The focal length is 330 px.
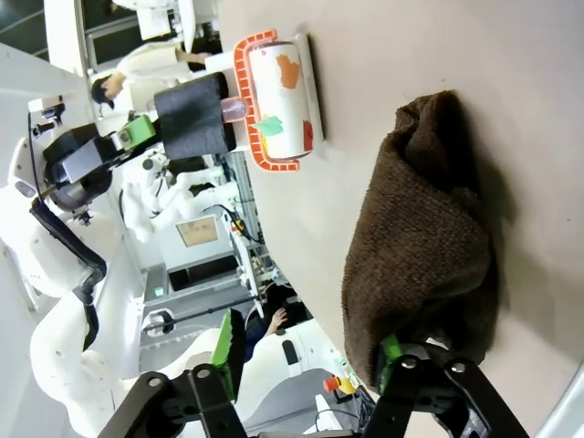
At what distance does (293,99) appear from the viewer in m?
0.292

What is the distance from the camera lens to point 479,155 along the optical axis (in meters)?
0.147

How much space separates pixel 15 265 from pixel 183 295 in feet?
11.067

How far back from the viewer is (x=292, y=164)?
0.332 metres

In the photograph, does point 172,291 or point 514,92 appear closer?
point 514,92

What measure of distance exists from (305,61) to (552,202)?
0.246 meters

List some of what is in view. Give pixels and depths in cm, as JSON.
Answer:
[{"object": "cloth", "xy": [420, 245], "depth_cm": 11.8}]

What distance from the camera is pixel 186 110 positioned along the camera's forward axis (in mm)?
324

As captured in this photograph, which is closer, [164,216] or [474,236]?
[474,236]

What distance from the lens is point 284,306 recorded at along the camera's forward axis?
2.508 meters

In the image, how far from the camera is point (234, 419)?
0.078 metres

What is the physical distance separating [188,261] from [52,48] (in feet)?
15.116

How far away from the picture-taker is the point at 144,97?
511.0cm

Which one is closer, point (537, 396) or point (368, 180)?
point (537, 396)

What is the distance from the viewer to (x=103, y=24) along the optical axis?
4.384 m

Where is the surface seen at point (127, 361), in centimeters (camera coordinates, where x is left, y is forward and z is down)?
(205.3, 357.1, 169.7)

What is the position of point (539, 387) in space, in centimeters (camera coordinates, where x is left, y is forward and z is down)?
(-13.6, 13.0, 8.8)

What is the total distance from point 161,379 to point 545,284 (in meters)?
0.165
